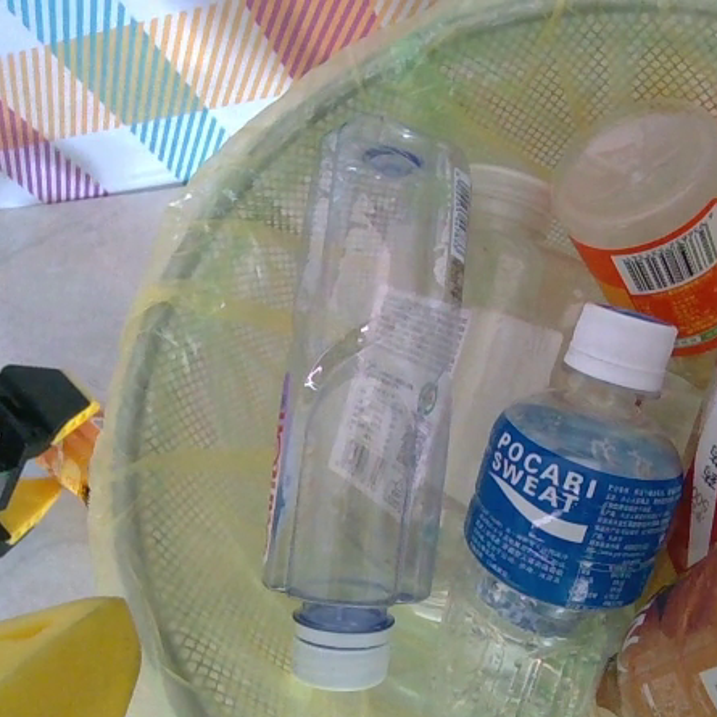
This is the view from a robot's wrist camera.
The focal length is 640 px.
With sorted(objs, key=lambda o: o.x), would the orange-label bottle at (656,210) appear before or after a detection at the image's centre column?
after
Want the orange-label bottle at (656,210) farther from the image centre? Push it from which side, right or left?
left
